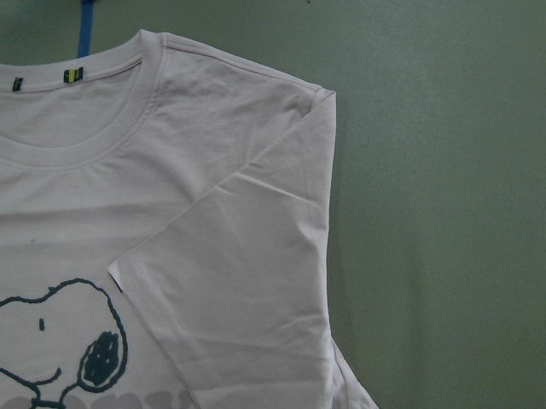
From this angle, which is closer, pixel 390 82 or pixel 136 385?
pixel 136 385

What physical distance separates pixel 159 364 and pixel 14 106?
23.7 centimetres

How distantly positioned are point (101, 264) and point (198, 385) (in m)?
0.111

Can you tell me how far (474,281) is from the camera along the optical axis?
0.263m

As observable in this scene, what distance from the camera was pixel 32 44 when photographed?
1.085ft

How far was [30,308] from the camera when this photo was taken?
287 millimetres

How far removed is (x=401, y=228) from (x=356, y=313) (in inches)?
2.60

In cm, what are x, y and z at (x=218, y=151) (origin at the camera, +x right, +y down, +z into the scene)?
(-4.2, -3.9, 29.6)

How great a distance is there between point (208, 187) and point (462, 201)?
0.181 meters

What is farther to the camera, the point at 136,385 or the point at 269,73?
the point at 269,73

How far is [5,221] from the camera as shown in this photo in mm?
302

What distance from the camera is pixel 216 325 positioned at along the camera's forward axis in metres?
0.271

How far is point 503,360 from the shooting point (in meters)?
0.252

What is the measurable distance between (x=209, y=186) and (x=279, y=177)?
2.05 inches

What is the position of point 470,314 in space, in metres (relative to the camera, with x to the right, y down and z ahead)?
(0.129, 0.074, 0.259)

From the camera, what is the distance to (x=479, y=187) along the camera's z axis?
274mm

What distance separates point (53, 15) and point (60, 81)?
63 millimetres

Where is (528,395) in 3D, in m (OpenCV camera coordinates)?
(0.160, 0.122, 0.247)

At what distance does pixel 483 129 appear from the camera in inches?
11.10

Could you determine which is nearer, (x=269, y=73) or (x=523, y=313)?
(x=523, y=313)

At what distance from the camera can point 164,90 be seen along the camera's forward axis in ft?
1.016
